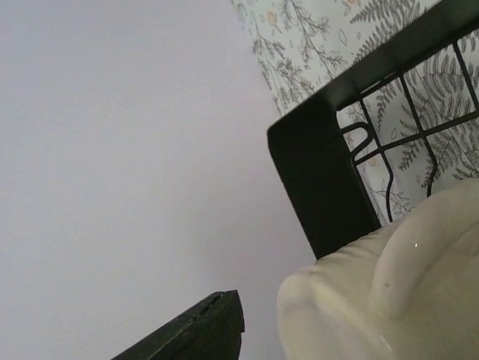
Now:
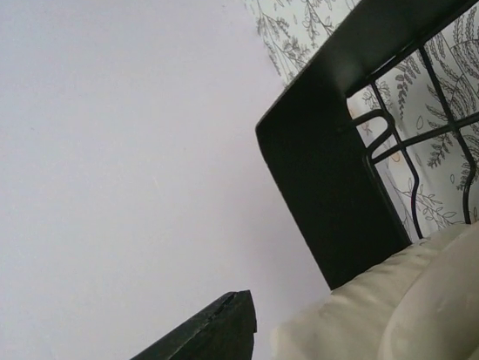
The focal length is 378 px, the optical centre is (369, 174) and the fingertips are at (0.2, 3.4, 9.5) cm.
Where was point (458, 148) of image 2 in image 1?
[424, 153]
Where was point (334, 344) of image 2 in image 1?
[339, 277]
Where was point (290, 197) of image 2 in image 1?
[291, 190]
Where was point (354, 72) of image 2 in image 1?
[346, 92]
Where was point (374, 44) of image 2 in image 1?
[366, 73]
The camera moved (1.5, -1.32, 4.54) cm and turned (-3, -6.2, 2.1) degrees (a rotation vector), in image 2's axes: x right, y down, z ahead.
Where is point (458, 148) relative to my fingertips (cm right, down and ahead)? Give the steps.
Match in image 1: (424, 153)
Lens distortion: small
With the camera's turn undone = (424, 153) rotated by (3, 6.2, -2.1) degrees = (466, 130)
Disparity in y = 130 - 148 = -18 px
Pixels from centre = 130 - 174 = -44 px
Depth = (focal length * move down - pixels from centre * move ahead) / disparity = (378 * (-1.32) - (-44) * 4.54) / (-18) = (-498.96 - (-199.76)) / (-18) = -299.2 / (-18) = 16.6 cm
Right of the camera = (x - centre x) * depth / focal length = (458 - 369) * 16.6 / 378 = 3.9 cm
Down from the camera = (y - centre y) * depth / focal length = (148 - 174) * 16.6 / 378 = -1.1 cm
Offset = (right, down, depth) - fingertips = (3.9, -1.1, 16.6) - (0.2, 3.4, 9.5) = (3.7, -4.5, 7.1) cm
Between the fingers? no
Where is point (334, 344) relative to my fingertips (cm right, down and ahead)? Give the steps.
Match in image 1: (339, 277)
Lens distortion: small
With the camera's turn undone = (339, 277) rotated by (3, 6.2, -2.1) degrees = (383, 256)
Disparity in y = 256 - 344 = -88 px
Pixels from centre = 256 - 174 = 82 px
Depth = (focal length * move down - pixels from centre * move ahead) / disparity = (378 * (-1.32) - 82 * 4.54) / (-88) = (-498.96 - 372.28) / (-88) = -871.24 / (-88) = 9.9 cm
Right of the camera = (x - centre x) * depth / focal length = (334 - 369) * 9.9 / 378 = -0.9 cm
Down from the camera = (y - centre y) * depth / focal length = (344 - 174) * 9.9 / 378 = 4.5 cm
Offset = (right, down, depth) - fingertips = (-0.9, 4.5, 9.9) - (0.2, 3.4, 9.5) = (-1.1, 1.1, 0.4) cm
Between the fingers? maybe
